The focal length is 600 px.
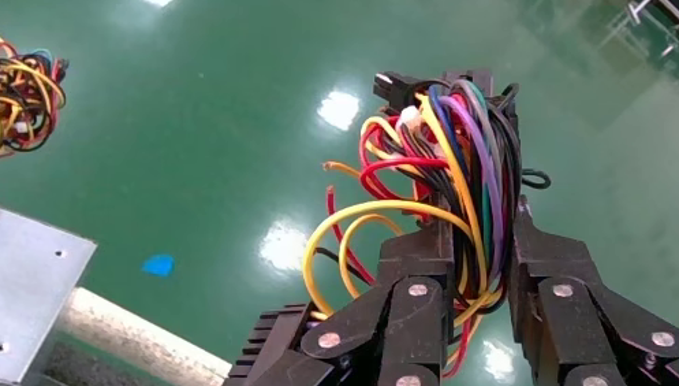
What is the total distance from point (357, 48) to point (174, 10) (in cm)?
82.5

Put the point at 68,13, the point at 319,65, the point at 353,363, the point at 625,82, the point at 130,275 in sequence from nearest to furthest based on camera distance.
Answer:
the point at 353,363 < the point at 130,275 < the point at 68,13 < the point at 319,65 < the point at 625,82

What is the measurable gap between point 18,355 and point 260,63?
201.7cm

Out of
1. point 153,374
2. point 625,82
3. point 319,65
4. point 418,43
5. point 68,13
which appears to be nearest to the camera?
point 153,374

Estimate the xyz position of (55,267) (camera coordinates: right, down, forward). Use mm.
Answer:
(-134, 36, 309)

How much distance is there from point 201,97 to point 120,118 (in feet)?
0.946

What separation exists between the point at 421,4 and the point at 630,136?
1.816m

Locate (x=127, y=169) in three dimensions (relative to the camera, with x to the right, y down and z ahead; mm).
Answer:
(-535, -60, 1647)

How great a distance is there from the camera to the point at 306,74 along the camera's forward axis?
234.4cm

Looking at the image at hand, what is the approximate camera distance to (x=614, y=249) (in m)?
2.835

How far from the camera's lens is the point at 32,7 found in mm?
1820

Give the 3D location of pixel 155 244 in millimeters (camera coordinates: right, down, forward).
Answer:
(-443, 127, 1551)

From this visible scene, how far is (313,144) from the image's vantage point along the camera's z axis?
2107mm

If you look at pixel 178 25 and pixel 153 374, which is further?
pixel 178 25

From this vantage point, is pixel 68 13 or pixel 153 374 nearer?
pixel 153 374

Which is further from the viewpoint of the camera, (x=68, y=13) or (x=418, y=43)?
(x=418, y=43)

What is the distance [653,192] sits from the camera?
3579mm

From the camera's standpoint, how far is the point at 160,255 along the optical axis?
1539 millimetres

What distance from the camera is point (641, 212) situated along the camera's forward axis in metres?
3.284

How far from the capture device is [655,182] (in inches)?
145.07

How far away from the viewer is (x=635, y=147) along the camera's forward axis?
3.899 meters

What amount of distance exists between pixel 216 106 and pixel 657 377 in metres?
1.945

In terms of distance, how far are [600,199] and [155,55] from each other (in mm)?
2353
